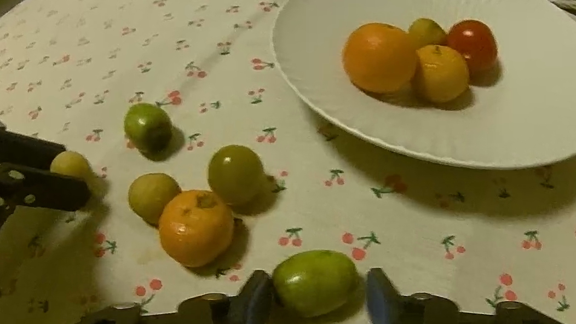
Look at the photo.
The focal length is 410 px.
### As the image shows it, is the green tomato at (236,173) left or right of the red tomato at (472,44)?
Left.

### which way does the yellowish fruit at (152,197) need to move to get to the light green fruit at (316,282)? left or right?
Right.

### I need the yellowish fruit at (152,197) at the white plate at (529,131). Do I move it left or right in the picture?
Right.

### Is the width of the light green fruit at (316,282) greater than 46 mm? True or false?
False.

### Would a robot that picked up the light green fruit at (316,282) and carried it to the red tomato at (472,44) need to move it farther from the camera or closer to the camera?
Farther.

